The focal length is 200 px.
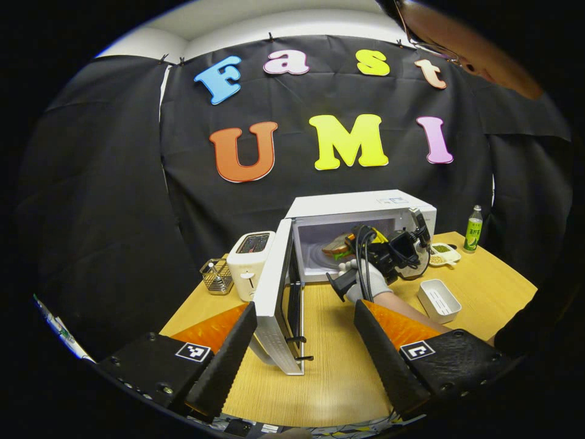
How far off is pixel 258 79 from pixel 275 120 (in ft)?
0.964

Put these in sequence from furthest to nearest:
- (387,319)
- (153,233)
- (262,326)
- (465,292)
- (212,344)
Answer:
(153,233) > (465,292) > (262,326) > (387,319) > (212,344)

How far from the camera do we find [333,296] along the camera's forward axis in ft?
1.641

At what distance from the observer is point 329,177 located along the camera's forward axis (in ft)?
2.818

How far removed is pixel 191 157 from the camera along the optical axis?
2.589 feet

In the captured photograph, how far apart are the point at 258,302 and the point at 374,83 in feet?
3.684

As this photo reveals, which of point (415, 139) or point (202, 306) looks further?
point (415, 139)

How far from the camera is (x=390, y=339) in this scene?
78 mm

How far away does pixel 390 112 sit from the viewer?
745mm

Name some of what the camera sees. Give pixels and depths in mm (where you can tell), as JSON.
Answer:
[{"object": "sandwich", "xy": [337, 246]}, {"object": "small wire basket", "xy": [216, 276]}, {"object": "microwave oven", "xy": [359, 210], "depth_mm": 478}, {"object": "small dish", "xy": [445, 254], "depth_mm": 556}, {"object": "white toaster", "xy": [248, 262], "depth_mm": 466}, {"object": "white rectangular container", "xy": [439, 300], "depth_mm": 363}]

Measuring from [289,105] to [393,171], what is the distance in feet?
2.016

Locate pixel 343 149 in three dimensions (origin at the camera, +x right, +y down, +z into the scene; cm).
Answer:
(23.2, -36.8, 82.5)

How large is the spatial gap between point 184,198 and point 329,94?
898 millimetres

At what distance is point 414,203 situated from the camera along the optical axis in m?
0.480

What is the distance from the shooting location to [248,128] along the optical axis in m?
0.790

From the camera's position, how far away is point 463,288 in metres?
0.376

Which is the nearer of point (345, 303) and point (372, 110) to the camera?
point (345, 303)

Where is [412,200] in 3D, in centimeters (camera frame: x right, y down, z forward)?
(36.2, -6.6, 51.0)
